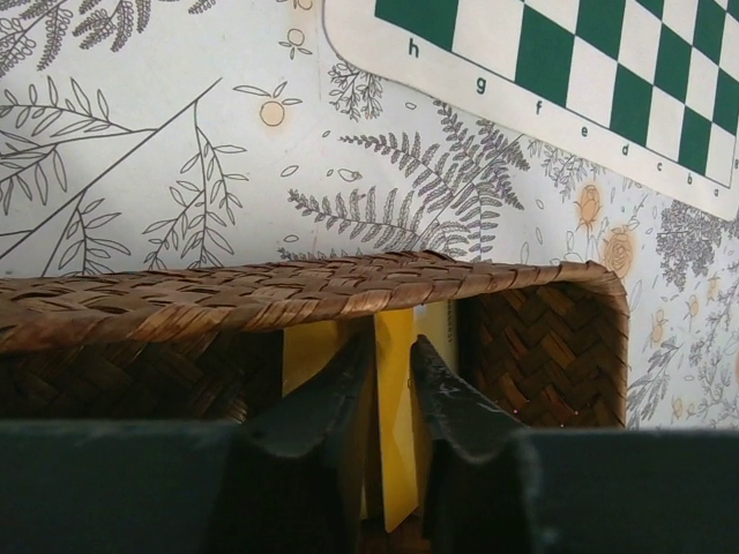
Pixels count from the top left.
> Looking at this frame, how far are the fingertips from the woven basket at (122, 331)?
About 81 millimetres straight-line.
